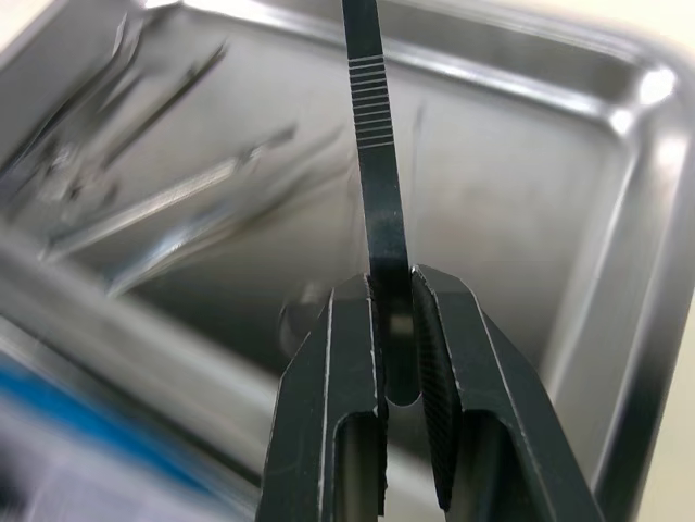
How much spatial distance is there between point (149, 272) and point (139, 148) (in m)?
0.071

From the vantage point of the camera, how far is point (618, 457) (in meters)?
0.124

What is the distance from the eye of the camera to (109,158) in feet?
0.686

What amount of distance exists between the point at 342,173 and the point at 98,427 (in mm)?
135

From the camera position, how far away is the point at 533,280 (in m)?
0.160

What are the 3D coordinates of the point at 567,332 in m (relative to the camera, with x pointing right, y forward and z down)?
(0.078, 0.151, 0.027)

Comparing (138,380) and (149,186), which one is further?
(149,186)

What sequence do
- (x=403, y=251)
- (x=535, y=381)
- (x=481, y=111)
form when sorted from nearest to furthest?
(x=535, y=381), (x=403, y=251), (x=481, y=111)

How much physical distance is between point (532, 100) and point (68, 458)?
0.232 m

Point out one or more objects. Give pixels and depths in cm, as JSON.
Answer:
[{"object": "thin dark tweezers-like instrument", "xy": [369, 143], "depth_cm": 10.1}]

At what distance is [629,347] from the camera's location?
138 millimetres

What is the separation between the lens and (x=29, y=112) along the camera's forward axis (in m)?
0.213

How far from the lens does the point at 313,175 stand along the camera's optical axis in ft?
0.631

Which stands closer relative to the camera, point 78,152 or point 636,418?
point 636,418

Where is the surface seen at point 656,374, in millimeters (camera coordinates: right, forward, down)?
(97, 134, 37)

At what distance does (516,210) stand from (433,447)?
128 mm

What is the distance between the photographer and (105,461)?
5.61 inches

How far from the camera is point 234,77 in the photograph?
0.738 ft
